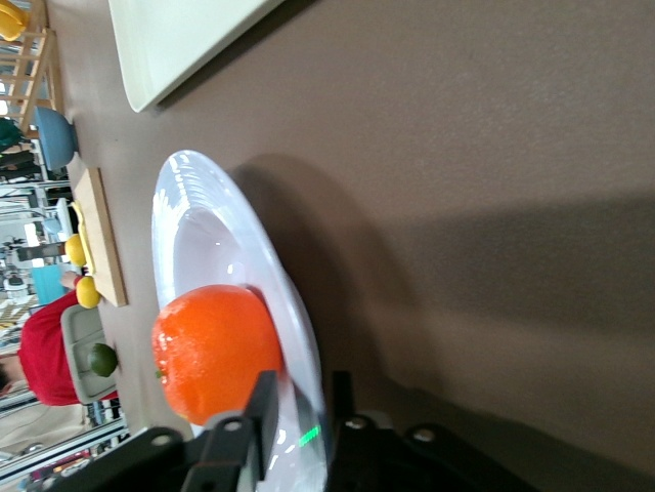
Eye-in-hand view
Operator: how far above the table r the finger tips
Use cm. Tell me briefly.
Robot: The drop is 2.3 cm.
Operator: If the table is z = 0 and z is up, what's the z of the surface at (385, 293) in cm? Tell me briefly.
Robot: Its height is 0.0 cm.
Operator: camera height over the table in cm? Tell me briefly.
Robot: The camera is at 9.9 cm.
